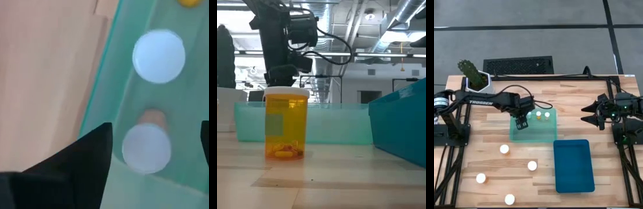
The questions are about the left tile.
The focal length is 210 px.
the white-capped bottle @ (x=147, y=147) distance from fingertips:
1 cm
